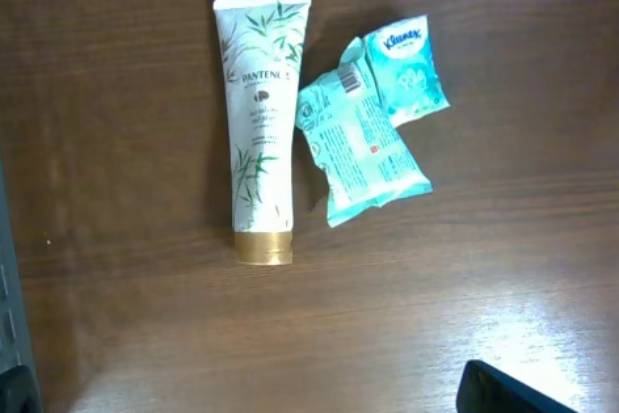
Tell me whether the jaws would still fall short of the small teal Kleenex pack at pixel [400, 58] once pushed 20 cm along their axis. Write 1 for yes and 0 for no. 1
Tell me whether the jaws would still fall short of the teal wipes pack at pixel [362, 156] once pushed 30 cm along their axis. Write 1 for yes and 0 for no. 0
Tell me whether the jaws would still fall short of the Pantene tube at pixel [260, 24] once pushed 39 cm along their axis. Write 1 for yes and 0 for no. 0
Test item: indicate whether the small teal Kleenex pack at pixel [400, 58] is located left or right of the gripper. Right.
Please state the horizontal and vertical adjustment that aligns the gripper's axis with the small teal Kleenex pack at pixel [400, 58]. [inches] 4.5 in to the right and 2.1 in up.
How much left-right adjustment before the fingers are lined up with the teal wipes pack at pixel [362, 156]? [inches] 3.4 in to the right.
